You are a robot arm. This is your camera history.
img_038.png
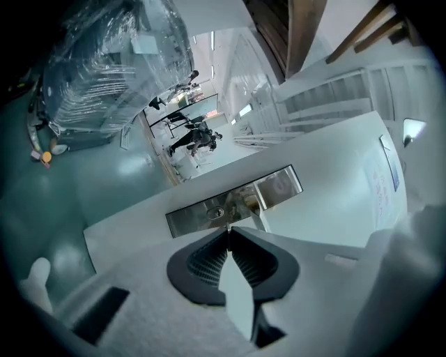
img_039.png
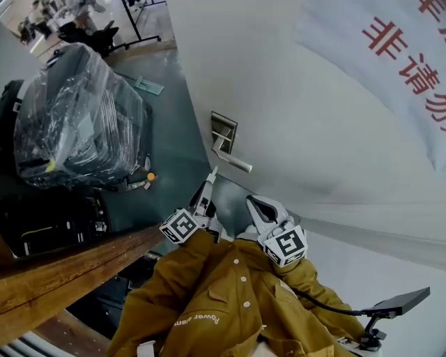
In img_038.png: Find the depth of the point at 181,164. Depth: 2546 millimetres.
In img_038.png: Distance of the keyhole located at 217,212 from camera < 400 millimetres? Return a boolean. True
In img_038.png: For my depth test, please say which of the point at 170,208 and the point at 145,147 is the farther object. The point at 145,147 lies farther out.
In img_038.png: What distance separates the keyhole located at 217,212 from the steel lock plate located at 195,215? They're about 51 millimetres apart.
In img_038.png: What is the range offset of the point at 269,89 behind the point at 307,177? It's 1480 millimetres farther away.
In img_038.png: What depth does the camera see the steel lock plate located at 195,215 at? Looks like 221 millimetres.
